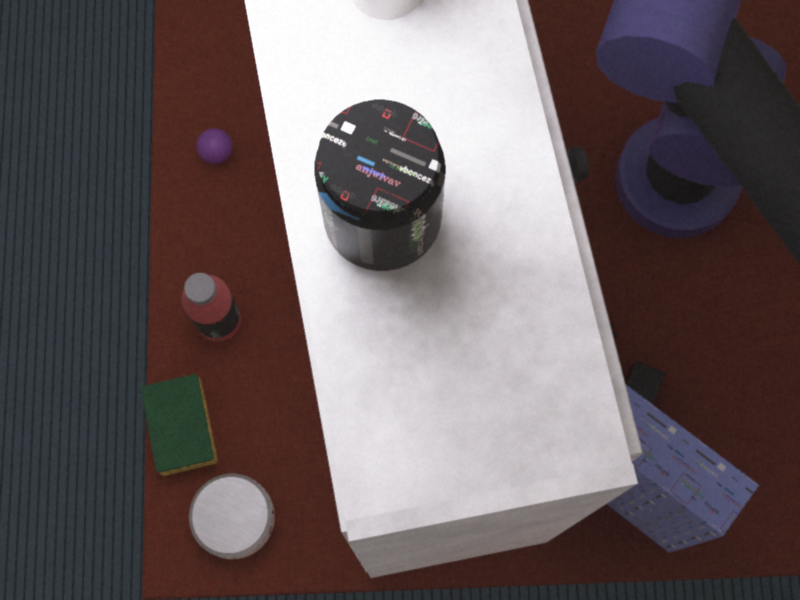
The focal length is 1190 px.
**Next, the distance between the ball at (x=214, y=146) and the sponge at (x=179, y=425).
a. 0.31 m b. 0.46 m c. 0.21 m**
a. 0.31 m

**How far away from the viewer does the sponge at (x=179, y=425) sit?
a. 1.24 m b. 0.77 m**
a. 1.24 m

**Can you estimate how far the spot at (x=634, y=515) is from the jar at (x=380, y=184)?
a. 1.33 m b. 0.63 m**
b. 0.63 m

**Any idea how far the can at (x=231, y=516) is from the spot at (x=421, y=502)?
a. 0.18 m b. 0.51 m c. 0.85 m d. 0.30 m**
b. 0.51 m

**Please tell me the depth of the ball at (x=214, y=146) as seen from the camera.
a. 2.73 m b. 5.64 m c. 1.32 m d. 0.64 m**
c. 1.32 m

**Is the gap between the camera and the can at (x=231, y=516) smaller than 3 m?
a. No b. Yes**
b. Yes

